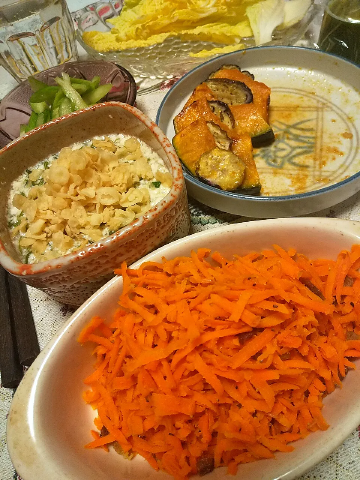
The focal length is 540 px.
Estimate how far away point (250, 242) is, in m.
0.365
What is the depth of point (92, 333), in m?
0.343
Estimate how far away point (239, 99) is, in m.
0.476
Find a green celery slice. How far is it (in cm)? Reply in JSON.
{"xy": [97, 94], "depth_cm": 48.1}
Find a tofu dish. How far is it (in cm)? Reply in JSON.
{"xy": [83, 195], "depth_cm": 37.7}
